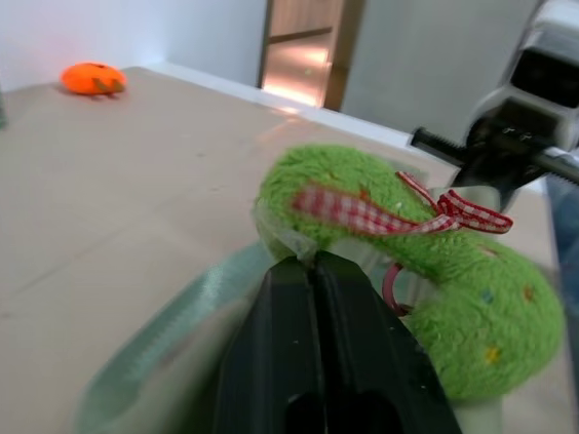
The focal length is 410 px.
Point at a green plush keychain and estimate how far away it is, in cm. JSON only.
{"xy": [490, 328], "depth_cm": 8.8}
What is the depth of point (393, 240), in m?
0.101
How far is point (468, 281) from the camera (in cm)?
9.5
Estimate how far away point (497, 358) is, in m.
0.087
